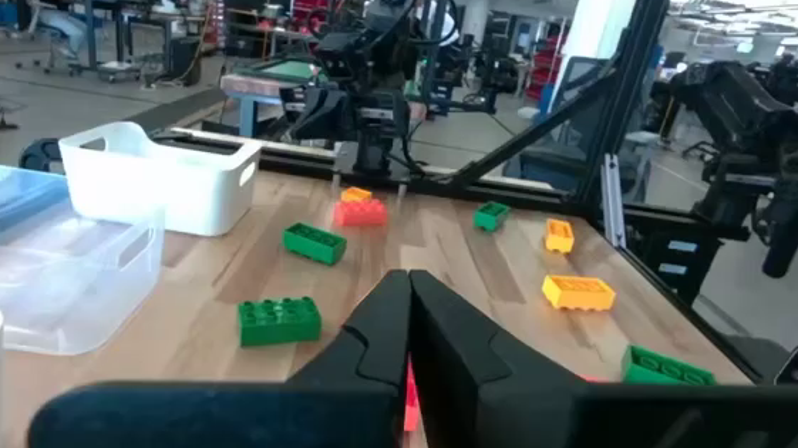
Query: Would 'it's to the right of the green brick seen at (279, 322)' be a correct hint for locating the orange block seen at (583, 293) in this photo?
Options: no | yes
Result: yes
Query: If a level laser beam moves upward across the image from its bottom, which of the orange block seen at (583, 293) or the green block seen at (649, 367) does it cross first?
Options: the orange block | the green block
Result: the green block
Query: To set a cup at the far right of the pair in the image, next to which object should it go, the green brick seen at (279, 322) or the green block seen at (649, 367)?
Options: the green block | the green brick
Result: the green block
Query: With col = 1 - int(2 * x / width), which index would the orange block seen at (583, 293) get, column 1 or column 0?
Options: column 1 | column 0
Result: column 0
